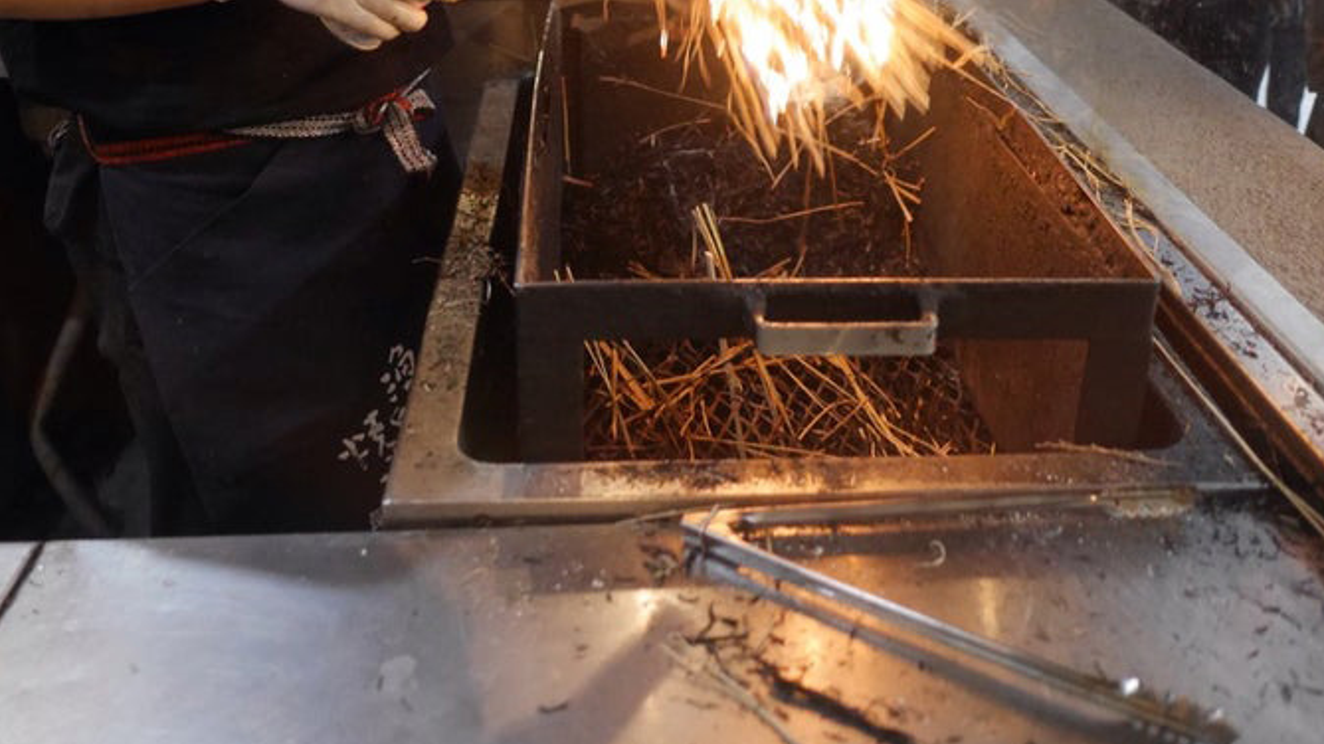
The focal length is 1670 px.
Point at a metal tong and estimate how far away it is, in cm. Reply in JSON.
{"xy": [871, 610], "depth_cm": 87.3}
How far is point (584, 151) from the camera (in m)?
1.606
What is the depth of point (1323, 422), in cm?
99.8
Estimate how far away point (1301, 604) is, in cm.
88.5
